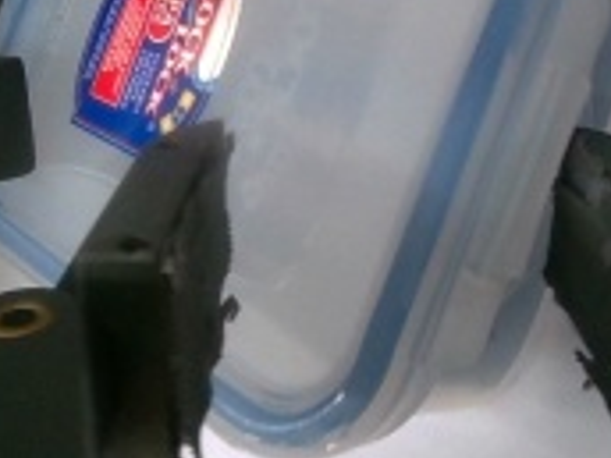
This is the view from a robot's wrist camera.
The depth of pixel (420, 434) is 14.4 cm.
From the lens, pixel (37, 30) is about 15.6 cm away.
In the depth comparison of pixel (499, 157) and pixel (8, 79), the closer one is pixel (499, 157).
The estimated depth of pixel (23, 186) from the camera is 14.9 cm.
